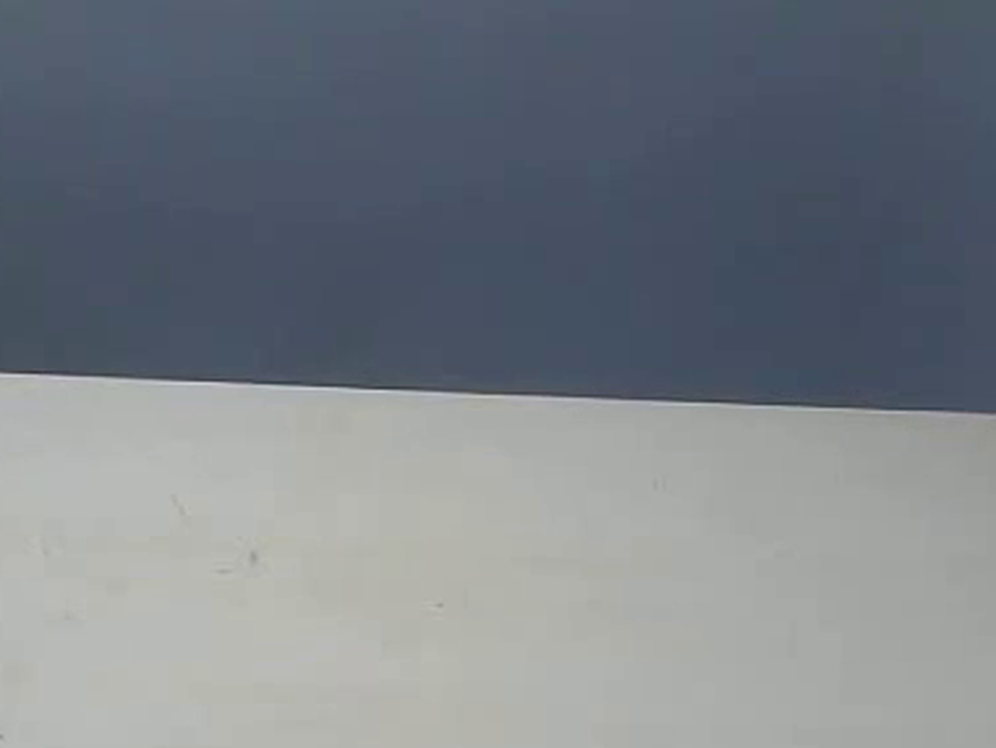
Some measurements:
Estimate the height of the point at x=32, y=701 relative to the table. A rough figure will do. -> Its height is 0.00 m.
